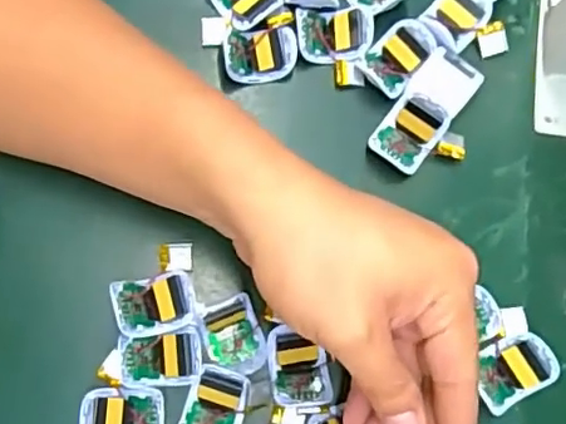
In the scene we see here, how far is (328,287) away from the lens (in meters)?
0.28

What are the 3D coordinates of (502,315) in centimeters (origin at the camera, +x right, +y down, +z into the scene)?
(11.4, 5.5, 38.3)

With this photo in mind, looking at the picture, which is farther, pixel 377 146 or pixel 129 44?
pixel 377 146

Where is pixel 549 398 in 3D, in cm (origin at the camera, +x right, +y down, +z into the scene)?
(13.7, 9.8, 38.0)

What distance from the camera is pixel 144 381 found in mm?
351

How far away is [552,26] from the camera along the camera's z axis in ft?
1.31

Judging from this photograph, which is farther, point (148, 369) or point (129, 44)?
point (148, 369)

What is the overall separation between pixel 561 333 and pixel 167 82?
0.807ft

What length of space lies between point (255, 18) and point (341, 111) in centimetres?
7.2

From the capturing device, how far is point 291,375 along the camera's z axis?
1.196ft

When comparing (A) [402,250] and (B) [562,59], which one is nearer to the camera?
(A) [402,250]

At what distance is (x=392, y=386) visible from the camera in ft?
0.96

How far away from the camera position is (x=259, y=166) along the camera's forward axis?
28.8 centimetres

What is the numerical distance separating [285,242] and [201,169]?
4.6 centimetres

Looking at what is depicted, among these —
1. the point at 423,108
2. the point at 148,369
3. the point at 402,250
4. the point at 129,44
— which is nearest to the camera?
the point at 402,250

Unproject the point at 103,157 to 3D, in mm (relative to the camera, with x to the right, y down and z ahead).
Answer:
(-84, -25, 320)

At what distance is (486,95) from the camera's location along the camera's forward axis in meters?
0.42

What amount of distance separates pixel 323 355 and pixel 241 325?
45mm

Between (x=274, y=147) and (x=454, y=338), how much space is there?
0.11 metres

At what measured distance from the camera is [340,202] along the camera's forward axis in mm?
286

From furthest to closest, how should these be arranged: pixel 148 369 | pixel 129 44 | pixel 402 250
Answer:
pixel 148 369 → pixel 129 44 → pixel 402 250

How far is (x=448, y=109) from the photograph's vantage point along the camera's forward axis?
0.39m

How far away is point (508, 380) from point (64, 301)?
0.24 m
